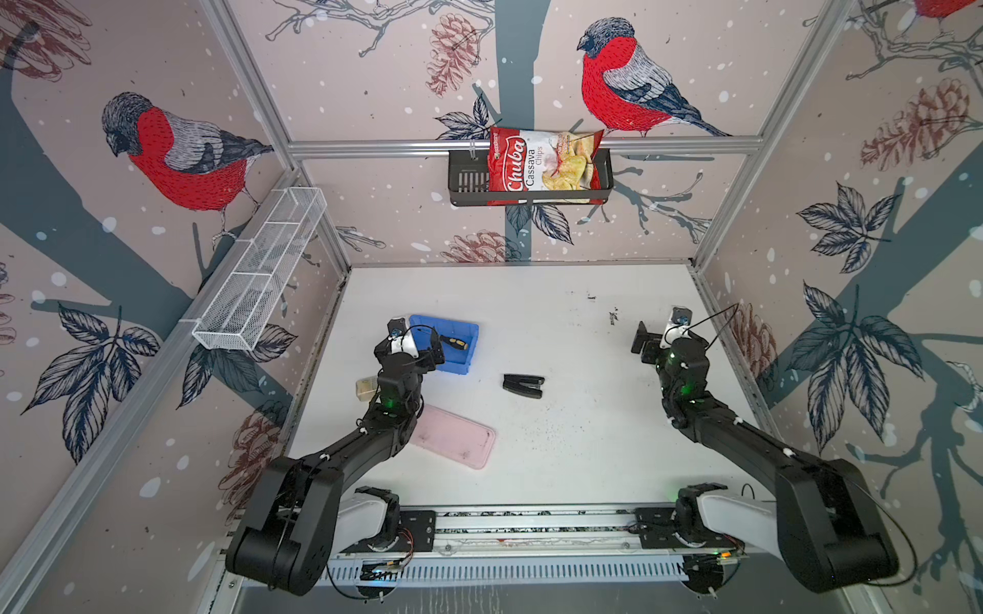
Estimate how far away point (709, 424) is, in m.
0.596
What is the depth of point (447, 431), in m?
0.867
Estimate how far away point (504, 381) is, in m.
0.940
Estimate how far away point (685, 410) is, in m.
0.647
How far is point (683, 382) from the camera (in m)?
0.668
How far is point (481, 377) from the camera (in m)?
0.971
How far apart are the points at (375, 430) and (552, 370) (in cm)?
50.7
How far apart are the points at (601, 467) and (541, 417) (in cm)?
17.1
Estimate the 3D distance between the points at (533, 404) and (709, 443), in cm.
41.6
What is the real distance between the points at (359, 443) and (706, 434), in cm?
54.5
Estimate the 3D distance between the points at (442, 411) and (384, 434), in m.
0.302
